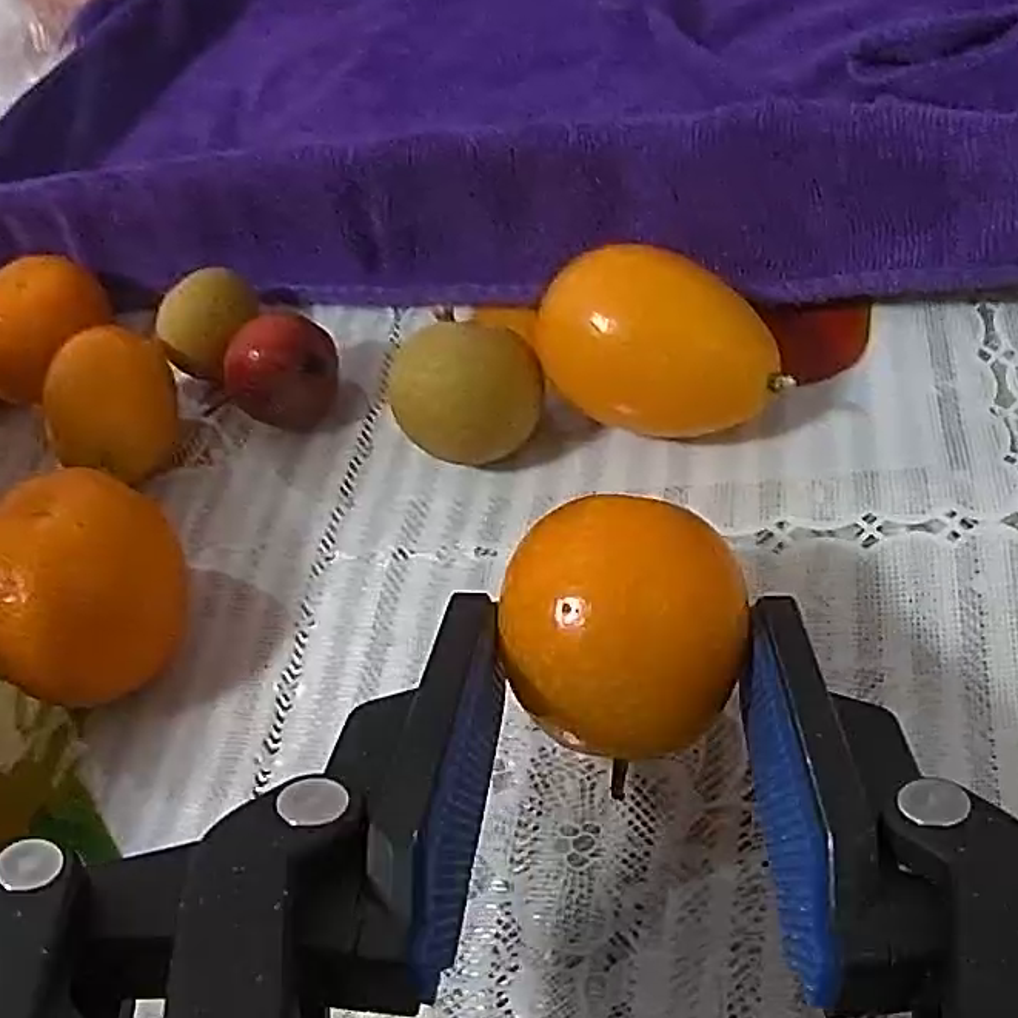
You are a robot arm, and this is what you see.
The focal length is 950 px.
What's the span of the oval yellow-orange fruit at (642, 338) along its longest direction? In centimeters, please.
Looks like 4.2 cm.
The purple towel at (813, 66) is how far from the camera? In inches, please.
Roughly 9.0 in.
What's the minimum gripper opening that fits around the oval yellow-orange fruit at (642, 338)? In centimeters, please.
Best guess: 3.0 cm.
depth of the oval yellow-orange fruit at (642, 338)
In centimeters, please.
15.5 cm or so.
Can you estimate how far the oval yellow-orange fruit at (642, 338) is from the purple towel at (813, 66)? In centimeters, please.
Roughly 11.3 cm.
